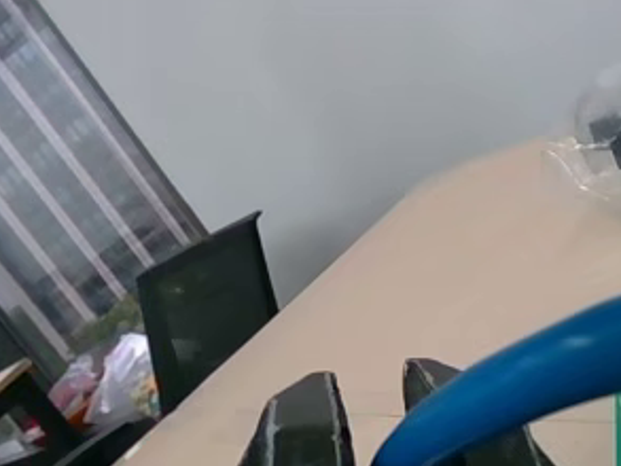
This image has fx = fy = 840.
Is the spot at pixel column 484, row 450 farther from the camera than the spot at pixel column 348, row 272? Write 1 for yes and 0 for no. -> 0
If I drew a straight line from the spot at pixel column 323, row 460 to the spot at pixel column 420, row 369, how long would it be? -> Roughly 1.4cm
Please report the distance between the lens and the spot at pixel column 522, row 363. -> Roughly 5.8cm
